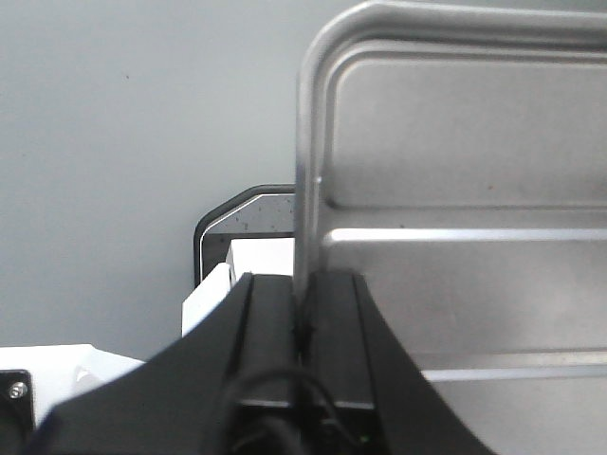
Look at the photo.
Operator: Is the surface at [348, 146] or is the surface at [387, 319] the farther one from the camera?
Robot: The surface at [387, 319]
Operator: Is the surface at [355, 372] or the surface at [17, 305] the nearer one?
Robot: The surface at [355, 372]
Operator: Camera distance of the surface at [62, 183]?
Robot: 0.90 meters
Operator: Looking at this photo, is the surface at [166, 361] farther from the camera than the surface at [88, 178]? Write 1 for yes and 0 for no.
Robot: 0
Operator: What is the Euclidean distance between the surface at [348, 146] and the surface at [62, 183]?
Robot: 0.91 meters
Operator: Estimate the distance that separates the surface at [17, 305] and the surface at [355, 372].
Robot: 1.50 meters
